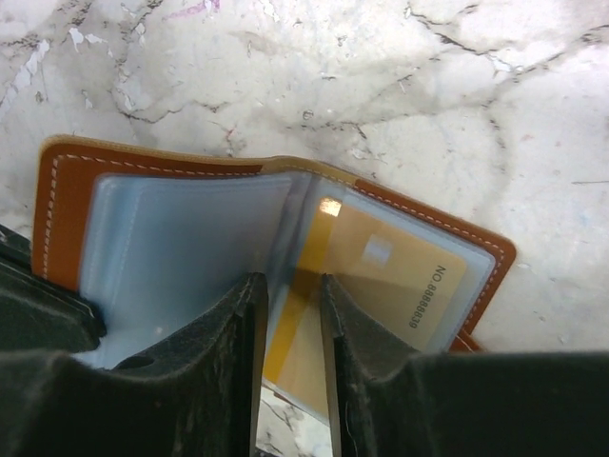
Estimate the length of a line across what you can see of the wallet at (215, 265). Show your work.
Physical span ~ 13.9 cm
Edges: (34, 223), (473, 327)
Span in pixels = sqrt((473 - 34)**2 + (327 - 223)**2) = 451 px
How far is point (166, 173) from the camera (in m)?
0.107
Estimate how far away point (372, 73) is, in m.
0.136
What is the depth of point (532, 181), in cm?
12.8
